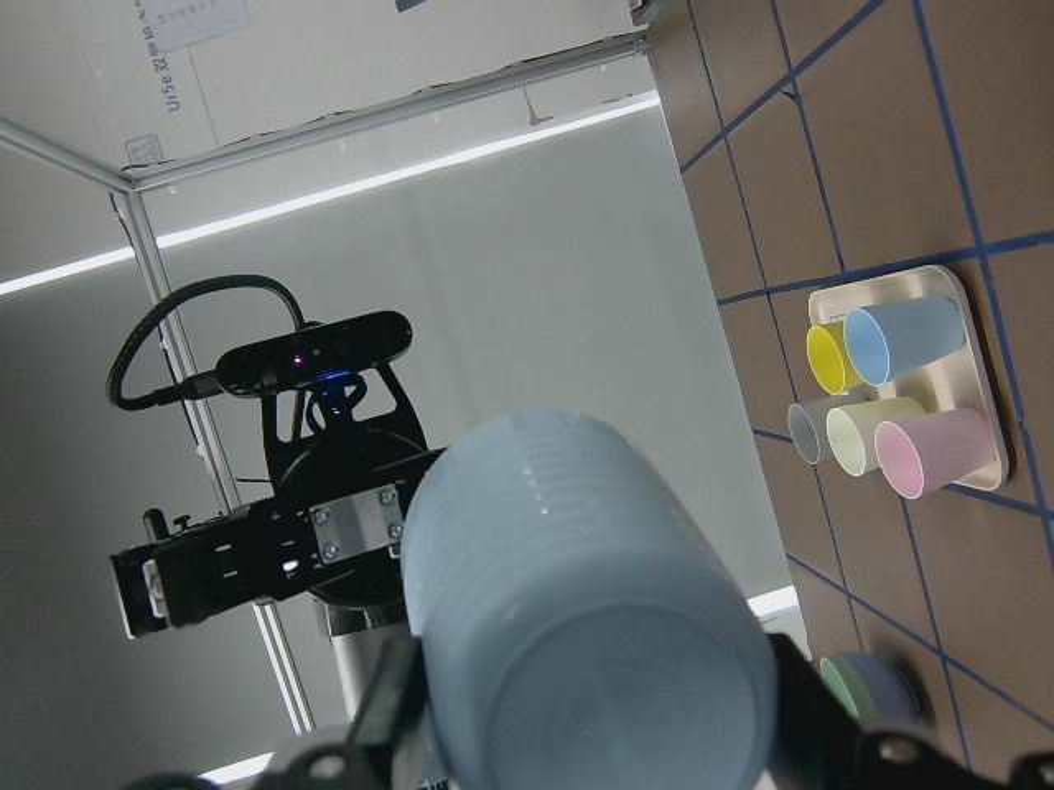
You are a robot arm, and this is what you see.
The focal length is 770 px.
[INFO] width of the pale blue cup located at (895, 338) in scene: 0.065m.
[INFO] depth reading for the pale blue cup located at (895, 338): 0.681m.
